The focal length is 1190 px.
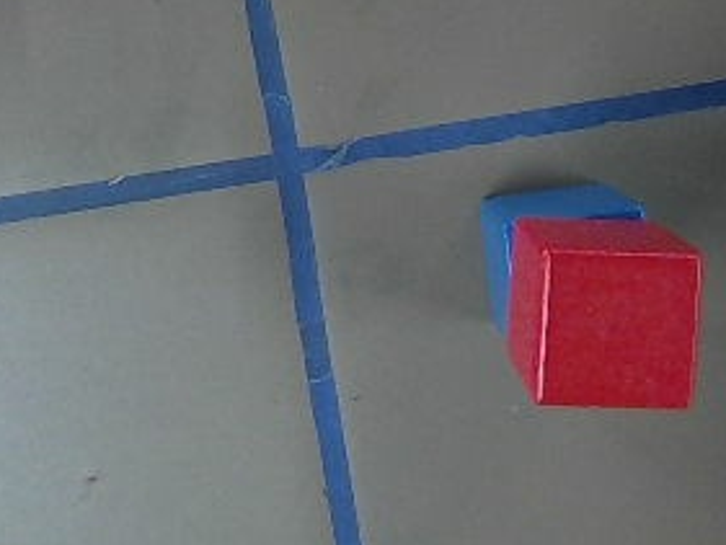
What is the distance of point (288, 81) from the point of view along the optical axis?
43.8 centimetres

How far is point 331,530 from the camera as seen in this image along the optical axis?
0.480 meters

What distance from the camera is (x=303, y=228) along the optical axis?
0.451 m

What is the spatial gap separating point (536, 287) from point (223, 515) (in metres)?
0.176

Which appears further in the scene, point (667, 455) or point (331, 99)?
point (667, 455)

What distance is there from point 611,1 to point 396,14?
3.13 inches

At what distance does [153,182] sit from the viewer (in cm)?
44.4

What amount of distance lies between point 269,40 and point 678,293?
173mm

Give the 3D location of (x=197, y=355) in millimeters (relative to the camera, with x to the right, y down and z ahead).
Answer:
(-63, 31, 461)

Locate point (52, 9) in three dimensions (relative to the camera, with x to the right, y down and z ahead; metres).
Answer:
(-0.113, -0.096, 0.427)

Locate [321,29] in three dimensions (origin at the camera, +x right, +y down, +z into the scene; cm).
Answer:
(-1.5, -8.9, 43.4)

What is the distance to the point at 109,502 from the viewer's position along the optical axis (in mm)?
473

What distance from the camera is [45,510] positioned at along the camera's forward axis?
47.2 centimetres

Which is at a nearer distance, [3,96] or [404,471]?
[3,96]

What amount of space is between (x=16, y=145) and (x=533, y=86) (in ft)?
0.635

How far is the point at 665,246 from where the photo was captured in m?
0.365

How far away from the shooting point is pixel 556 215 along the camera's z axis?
0.412 m

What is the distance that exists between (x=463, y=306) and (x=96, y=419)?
0.484 feet

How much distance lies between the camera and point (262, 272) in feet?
1.490

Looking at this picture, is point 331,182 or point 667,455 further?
point 667,455

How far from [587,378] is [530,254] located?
41 mm
